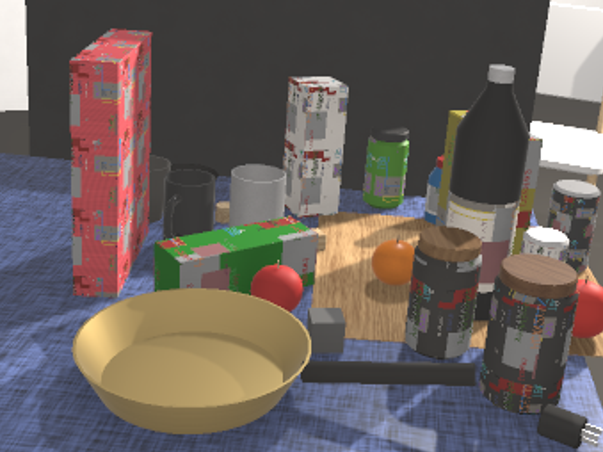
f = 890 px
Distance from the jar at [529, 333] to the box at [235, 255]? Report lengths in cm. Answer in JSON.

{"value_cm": 37.0}

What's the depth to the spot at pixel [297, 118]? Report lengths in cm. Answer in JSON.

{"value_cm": 134.1}

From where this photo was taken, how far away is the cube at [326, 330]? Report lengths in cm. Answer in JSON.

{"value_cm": 99.2}

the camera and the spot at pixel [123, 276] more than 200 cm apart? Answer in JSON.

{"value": false}

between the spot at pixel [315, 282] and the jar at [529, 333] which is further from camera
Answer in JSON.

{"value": "spot at pixel [315, 282]"}

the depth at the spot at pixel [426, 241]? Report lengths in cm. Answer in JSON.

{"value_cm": 97.0}

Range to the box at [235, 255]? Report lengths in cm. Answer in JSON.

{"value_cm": 107.2}

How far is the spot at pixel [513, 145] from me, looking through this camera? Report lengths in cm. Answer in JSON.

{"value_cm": 101.2}

